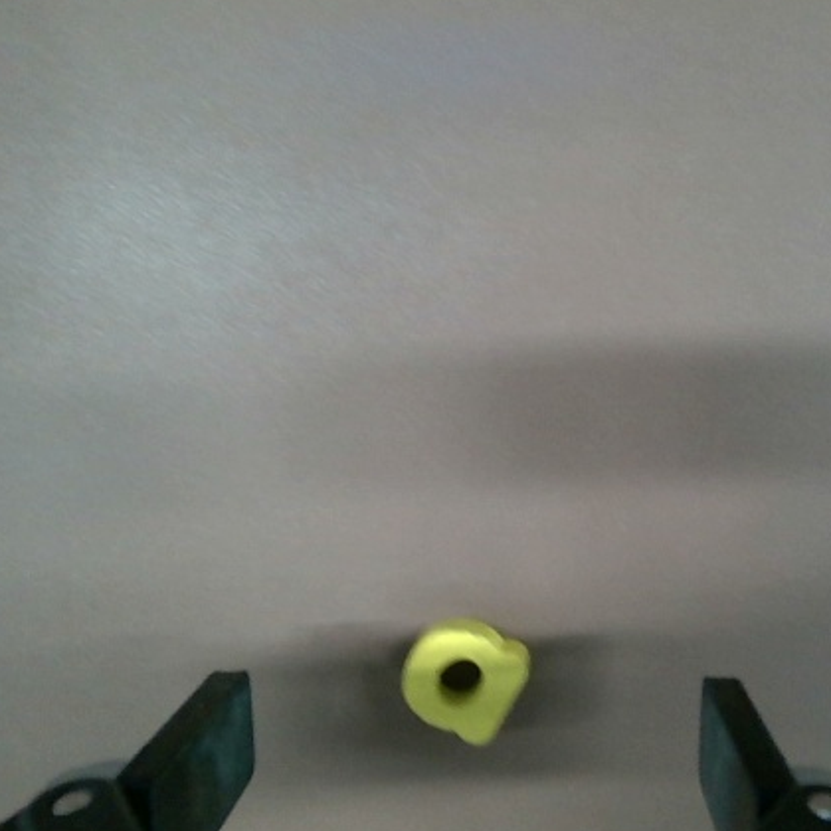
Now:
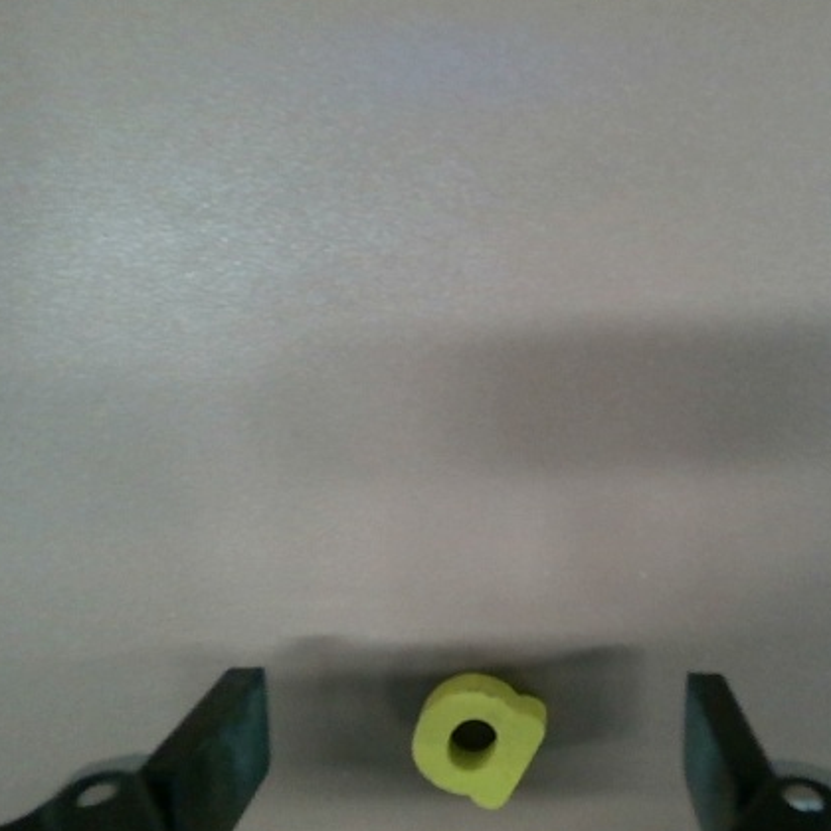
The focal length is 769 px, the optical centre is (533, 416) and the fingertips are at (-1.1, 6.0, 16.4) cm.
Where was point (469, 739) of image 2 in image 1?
[457, 681]
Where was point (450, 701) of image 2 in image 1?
[438, 641]
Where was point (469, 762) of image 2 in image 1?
[457, 700]
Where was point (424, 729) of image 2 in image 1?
[413, 667]
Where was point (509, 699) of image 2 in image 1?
[494, 640]
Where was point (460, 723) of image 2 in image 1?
[448, 663]
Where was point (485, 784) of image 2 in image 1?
[472, 721]
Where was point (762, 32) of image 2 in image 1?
[735, 24]
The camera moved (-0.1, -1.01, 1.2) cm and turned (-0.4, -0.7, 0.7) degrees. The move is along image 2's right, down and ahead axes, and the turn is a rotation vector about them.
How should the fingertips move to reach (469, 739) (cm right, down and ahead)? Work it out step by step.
In image 1: (457, 681)
Lens distortion: small
With the camera's turn undone = (457, 681) rotated by (0.4, 0.7, -0.7) degrees = (470, 676)
Disparity in y = 676 − 739 = -63 px
Pixels from centre = 676 − 416 = 260 px
Depth = (focal length × move down − pixels from centre × move ahead) ÷ disparity = (769 × (-1.01) − 260 × 1.2) ÷ (-63) = (-776.69 − 312) ÷ (-63) = -1088.69 ÷ (-63) = 17.3 cm
Right of the camera = (x − centre x) × depth ÷ focal length = (469 − 533) × 17.3 ÷ 769 = -1.4 cm
Down from the camera = (y − centre y) × depth ÷ focal length = (739 − 416) × 17.3 ÷ 769 = 7.3 cm
From the fingertips = (right, down, depth) − fingertips = (-1.4, 7.3, 17.3) − (-1.1, 6.0, 16.4) = (-0.3, 1.3, 0.9) cm
Between the fingers? maybe
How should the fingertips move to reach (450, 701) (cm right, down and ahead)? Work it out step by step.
In image 1: (438, 641)
Lens distortion: small
With the camera's turn undone = (438, 641) rotated by (0.4, 0.7, -0.7) degrees = (450, 636)
Disparity in y = 636 − 701 = -65 px
Pixels from centre = 636 − 416 = 220 px
Depth = (focal length × move down − pixels from centre × move ahead) ÷ disparity = (769 × (-1.01) − 220 × 1.2) ÷ (-65) = (-776.69 − 264) ÷ (-65) = -1040.69 ÷ (-65) = 16.0 cm
Right of the camera = (x − centre x) × depth ÷ focal length = (450 − 533) × 16.0 ÷ 769 = -1.7 cm
Down from the camera = (y − centre y) × depth ÷ focal length = (701 − 416) × 16.0 ÷ 769 = 5.9 cm
From the fingertips = (right, down, depth) − fingertips = (-1.7, 5.9, 16.0) − (-1.1, 6.0, 16.4) = (-0.6, -0.1, -0.4) cm
Between the fingers? yes
